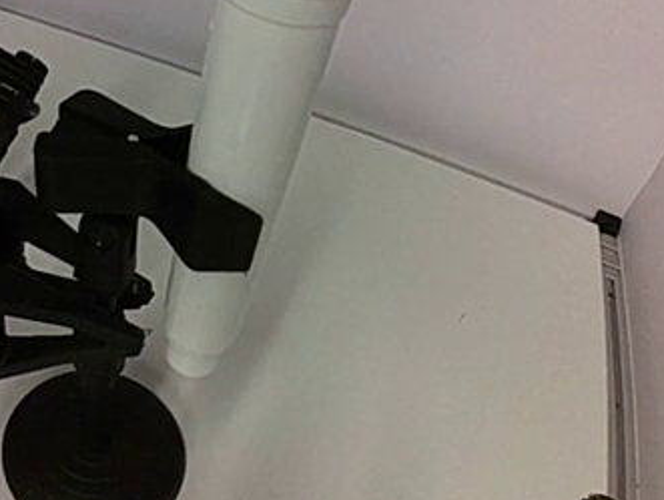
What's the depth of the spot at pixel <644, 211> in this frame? Roughly 26.8 in from the viewpoint.
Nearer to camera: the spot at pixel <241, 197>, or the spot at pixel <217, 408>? The spot at pixel <241, 197>, I think.
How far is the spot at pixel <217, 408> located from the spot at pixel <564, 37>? About 18.2 in, straight-line.
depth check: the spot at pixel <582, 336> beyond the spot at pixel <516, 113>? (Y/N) N
